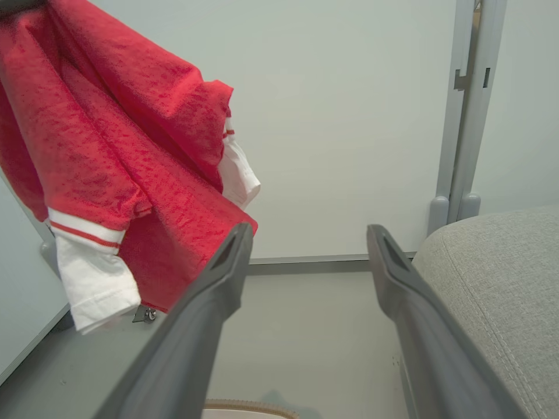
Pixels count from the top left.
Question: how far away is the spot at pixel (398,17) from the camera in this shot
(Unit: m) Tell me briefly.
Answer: The camera sees the spot at pixel (398,17) at a depth of 0.508 m.

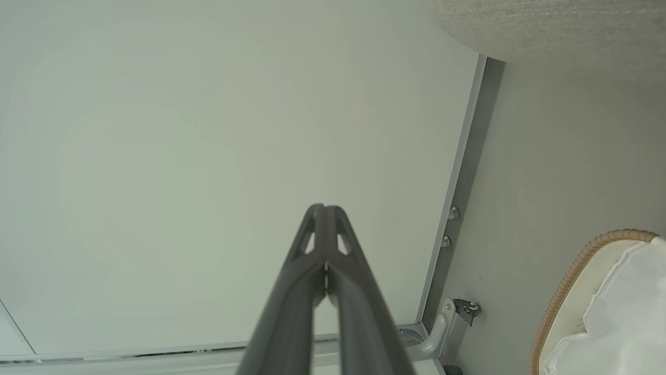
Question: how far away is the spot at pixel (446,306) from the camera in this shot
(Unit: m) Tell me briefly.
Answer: The camera sees the spot at pixel (446,306) at a depth of 0.926 m.

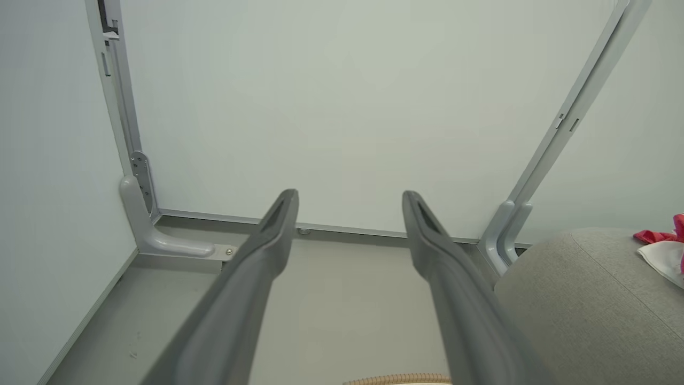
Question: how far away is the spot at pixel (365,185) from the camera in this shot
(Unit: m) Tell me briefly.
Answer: The camera sees the spot at pixel (365,185) at a depth of 0.697 m.

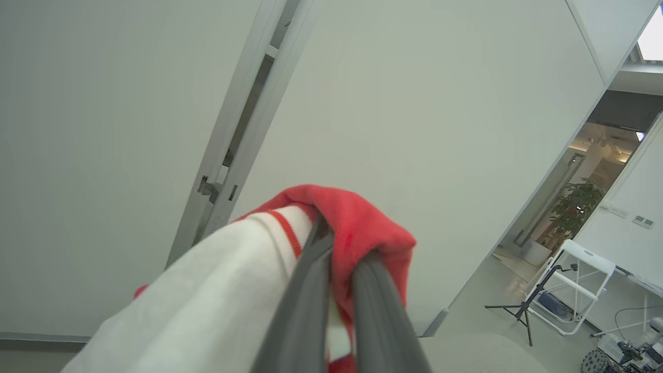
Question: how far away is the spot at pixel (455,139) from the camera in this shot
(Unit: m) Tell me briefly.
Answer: The camera sees the spot at pixel (455,139) at a depth of 0.637 m.

